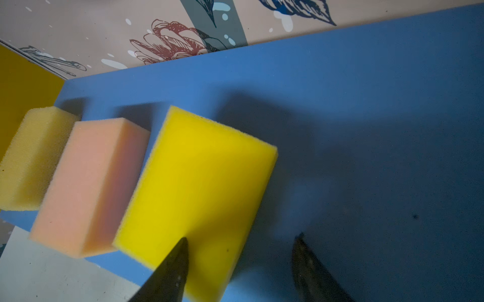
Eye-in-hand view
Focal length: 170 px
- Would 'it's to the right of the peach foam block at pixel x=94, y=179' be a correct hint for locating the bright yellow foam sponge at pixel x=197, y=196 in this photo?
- Yes.
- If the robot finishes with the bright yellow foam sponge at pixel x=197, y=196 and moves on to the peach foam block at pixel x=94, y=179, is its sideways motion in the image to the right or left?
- Left.
